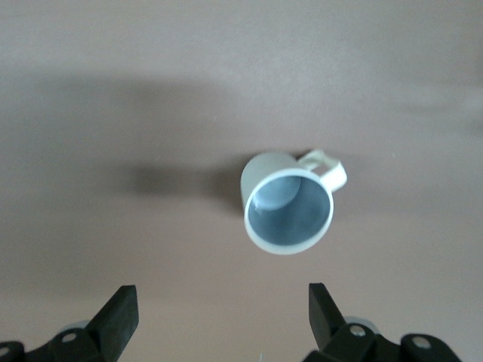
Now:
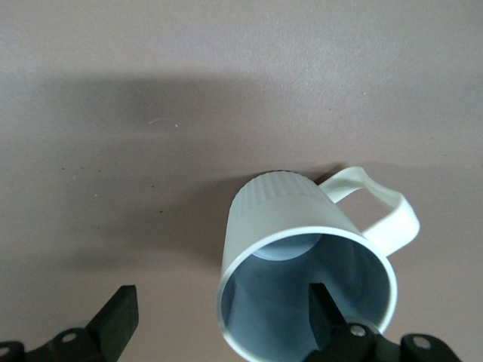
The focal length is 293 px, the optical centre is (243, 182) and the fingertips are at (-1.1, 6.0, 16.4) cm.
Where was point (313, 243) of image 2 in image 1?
[294, 194]
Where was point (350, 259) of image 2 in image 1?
[311, 196]
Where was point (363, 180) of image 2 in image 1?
[323, 158]
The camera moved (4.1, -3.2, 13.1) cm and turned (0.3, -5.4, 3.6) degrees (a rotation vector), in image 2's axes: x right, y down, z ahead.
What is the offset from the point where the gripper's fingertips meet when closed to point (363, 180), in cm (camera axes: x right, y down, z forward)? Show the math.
In image 1: (323, 158)
Lens distortion: small
With the camera's turn undone = (323, 158) rotated by (-0.3, 5.4, -3.6) degrees = (352, 153)
Shift in y = 153 - 180 = -27 px
Pixels from centre = 153 - 182 = -29 px
Depth = (focal length · move down - pixels from centre · move ahead) / shift = (293 · (-3.2) - (-29) · 13.1) / (-27) = (-937.6 - (-379.9)) / (-27) = -557.7 / (-27) = 20.7 cm
Right of the camera = (x - centre x) · depth / focal length = (363 - 243) · 20.7 / 293 = 8.5 cm
Down from the camera = (y - centre y) · depth / focal length = (180 - 182) · 20.7 / 293 = -0.1 cm
From the fingertips = (right, down, depth) - fingertips = (8.5, -0.1, 20.7) - (-1.1, 6.0, 16.4) = (9.6, -6.1, 4.3) cm
Would the fingertips close on that exact spot? no
